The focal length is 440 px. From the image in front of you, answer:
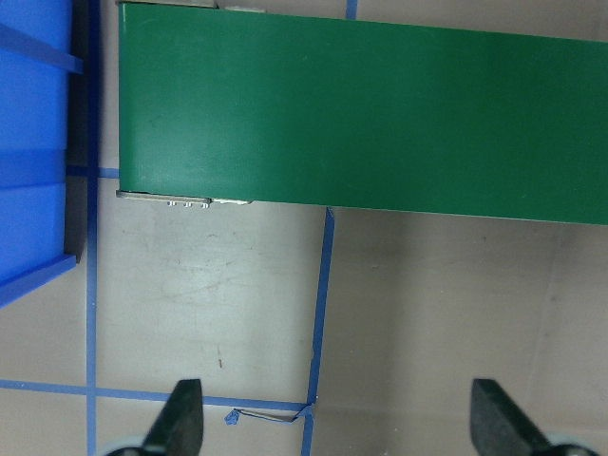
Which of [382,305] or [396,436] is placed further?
[396,436]

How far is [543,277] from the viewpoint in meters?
0.474

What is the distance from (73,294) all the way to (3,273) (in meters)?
0.121

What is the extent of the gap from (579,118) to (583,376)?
298mm

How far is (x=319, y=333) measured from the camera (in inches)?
19.11

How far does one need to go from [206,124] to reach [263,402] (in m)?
0.313

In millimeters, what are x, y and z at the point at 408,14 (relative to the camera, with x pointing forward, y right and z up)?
(416, 91, 200)

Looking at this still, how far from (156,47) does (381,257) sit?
289 mm

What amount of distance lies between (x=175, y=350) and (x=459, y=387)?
320mm

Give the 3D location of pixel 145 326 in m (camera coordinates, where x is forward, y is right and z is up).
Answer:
(0.481, -0.180, -0.107)

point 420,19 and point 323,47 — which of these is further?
point 420,19

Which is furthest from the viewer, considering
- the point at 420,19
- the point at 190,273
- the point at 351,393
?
the point at 351,393

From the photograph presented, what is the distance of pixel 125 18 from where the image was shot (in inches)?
14.03

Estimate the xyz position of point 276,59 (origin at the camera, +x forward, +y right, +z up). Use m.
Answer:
(0.370, -0.029, 0.141)

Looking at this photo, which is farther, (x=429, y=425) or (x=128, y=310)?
(x=429, y=425)

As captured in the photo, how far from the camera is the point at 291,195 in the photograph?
38.4 centimetres

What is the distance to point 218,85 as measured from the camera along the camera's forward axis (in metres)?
0.371

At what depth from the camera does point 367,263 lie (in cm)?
46.9

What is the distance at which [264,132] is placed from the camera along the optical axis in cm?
37.8

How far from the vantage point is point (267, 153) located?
0.380 m

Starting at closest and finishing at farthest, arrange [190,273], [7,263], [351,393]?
1. [7,263]
2. [190,273]
3. [351,393]

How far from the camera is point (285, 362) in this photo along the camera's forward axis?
492 mm

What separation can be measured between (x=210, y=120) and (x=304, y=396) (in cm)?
31.8
